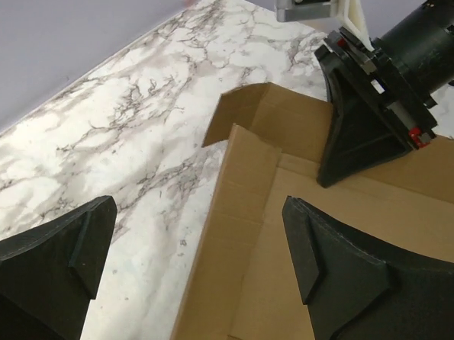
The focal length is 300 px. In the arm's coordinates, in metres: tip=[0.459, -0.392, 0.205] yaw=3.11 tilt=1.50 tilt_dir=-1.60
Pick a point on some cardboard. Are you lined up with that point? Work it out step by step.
Cardboard: at (243, 300)
Where the gripper would land if it went straight down: (201, 293)
Error right in the picture ≈ 0.038 m
Error up in the picture ≈ -0.012 m
Picture right, in the arm's axes = (cos(yaw), sin(yaw)) = (cos(3.11), sin(3.11)) = (-1.000, 0.032)
Picture up, in the arm's axes = (-sin(yaw), cos(yaw)) = (-0.032, -1.000)
Move = error right × picture right + error up × picture up = 0.038 × (-1.000, 0.032) + (-0.012) × (-0.032, -1.000) = (-0.038, 0.013) m
Goal = tip + move = (0.459, -0.392) + (-0.038, 0.013) = (0.421, -0.379) m
Distance to move = √((-0.038)² + 0.013²) = 0.040 m
Lined up (within 0.02 m)? 0.040 ≥ 0.02, so no
